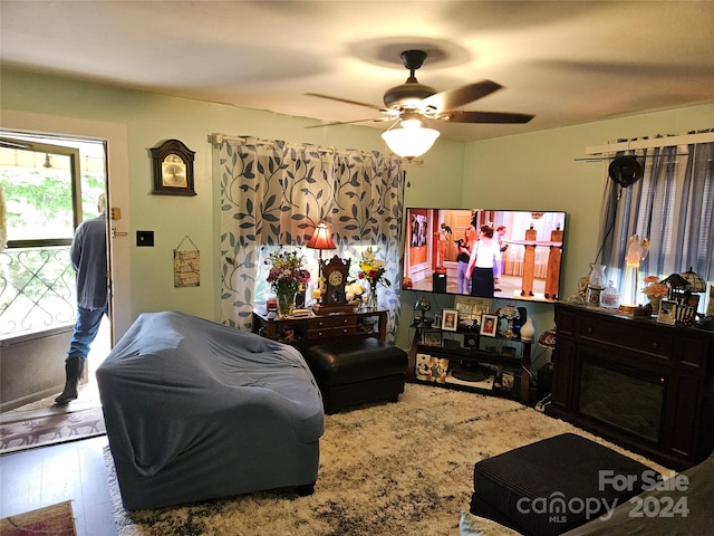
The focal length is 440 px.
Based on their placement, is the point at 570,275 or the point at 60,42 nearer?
the point at 60,42

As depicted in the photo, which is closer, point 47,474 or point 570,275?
point 47,474

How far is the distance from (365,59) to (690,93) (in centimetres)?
210

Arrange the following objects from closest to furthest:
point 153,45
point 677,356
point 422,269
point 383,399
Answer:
1. point 153,45
2. point 677,356
3. point 383,399
4. point 422,269

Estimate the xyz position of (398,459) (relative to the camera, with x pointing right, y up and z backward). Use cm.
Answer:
(26, -118, -269)

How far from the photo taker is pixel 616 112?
3.27 meters

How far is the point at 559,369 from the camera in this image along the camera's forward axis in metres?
3.34

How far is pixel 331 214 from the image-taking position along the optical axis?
12.9 feet

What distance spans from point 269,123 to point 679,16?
9.03ft

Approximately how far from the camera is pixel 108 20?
1896 millimetres

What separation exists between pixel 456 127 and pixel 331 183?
49.3 inches

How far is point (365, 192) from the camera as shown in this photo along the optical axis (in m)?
4.09

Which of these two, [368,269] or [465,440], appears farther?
[368,269]

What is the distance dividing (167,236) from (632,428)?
3539 mm

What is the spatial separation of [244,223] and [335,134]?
3.89ft

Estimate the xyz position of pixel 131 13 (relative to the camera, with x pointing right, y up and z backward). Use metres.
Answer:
(-0.94, 1.06, -1.82)

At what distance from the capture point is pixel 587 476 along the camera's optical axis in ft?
6.05

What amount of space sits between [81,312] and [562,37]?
145 inches

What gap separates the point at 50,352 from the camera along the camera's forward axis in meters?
3.56

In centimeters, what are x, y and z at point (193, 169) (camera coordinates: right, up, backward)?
(-124, 75, -333)

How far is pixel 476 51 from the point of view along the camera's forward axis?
2.15 metres

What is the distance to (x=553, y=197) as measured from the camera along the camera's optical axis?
13.0ft

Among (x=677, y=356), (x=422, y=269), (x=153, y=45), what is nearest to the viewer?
(x=153, y=45)
